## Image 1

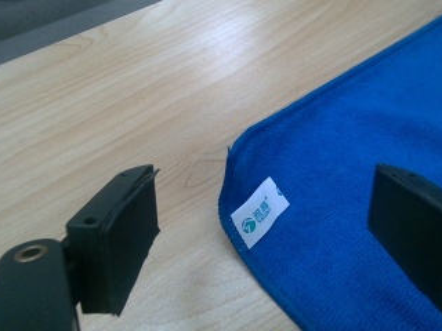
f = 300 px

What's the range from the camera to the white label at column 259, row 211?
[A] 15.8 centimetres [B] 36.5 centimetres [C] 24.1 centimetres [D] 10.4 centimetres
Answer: [A] 15.8 centimetres
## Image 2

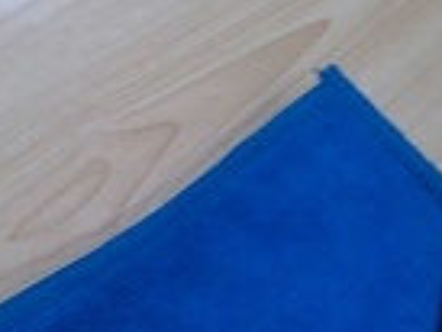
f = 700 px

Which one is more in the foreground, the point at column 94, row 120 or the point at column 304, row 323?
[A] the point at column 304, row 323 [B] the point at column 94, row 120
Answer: [A] the point at column 304, row 323
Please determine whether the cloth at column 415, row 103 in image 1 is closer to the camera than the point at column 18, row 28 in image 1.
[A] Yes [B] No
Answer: [A] Yes
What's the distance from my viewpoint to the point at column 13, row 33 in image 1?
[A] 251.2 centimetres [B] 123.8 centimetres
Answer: [B] 123.8 centimetres
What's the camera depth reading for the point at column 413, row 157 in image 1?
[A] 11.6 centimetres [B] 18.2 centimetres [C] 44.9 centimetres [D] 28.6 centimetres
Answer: [B] 18.2 centimetres
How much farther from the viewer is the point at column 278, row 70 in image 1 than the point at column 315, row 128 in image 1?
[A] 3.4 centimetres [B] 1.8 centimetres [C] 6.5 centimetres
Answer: [A] 3.4 centimetres
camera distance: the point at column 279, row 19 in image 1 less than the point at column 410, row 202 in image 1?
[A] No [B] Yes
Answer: [A] No
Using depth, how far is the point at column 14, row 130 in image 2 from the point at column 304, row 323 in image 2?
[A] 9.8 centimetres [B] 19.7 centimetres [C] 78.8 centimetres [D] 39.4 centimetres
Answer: [A] 9.8 centimetres
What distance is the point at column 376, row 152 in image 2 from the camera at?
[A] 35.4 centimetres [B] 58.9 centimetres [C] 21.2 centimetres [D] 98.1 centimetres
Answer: [C] 21.2 centimetres
